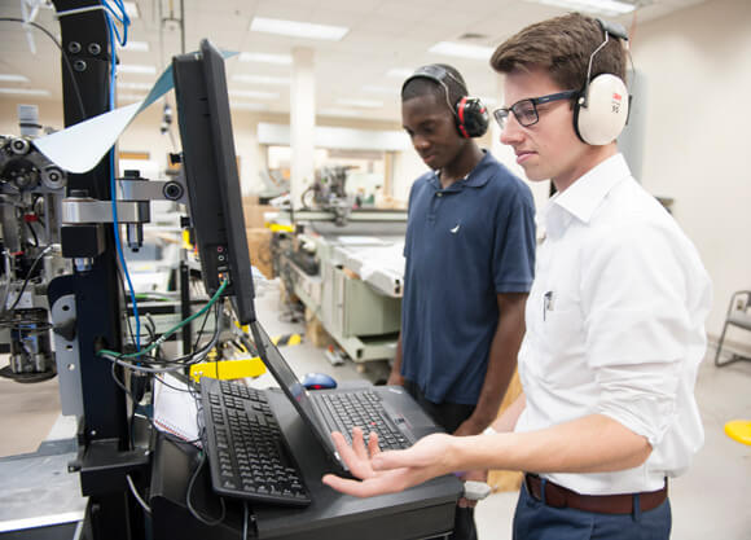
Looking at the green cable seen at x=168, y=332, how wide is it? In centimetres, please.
0.6 cm
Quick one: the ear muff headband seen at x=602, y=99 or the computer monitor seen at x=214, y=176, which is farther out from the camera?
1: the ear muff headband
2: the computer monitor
1
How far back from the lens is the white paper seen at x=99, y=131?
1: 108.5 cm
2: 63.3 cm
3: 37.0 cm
2
